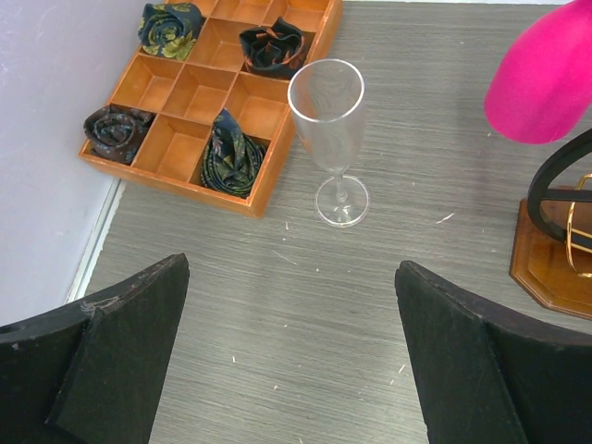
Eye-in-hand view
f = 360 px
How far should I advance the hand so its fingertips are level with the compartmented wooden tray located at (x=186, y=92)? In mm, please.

390

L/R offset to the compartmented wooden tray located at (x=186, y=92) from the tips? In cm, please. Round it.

left: 16

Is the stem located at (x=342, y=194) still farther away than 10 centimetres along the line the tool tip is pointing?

Yes

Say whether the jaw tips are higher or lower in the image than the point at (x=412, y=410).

Higher

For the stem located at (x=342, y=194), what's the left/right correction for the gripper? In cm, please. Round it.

right: 6

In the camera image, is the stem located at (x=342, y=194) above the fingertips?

Yes

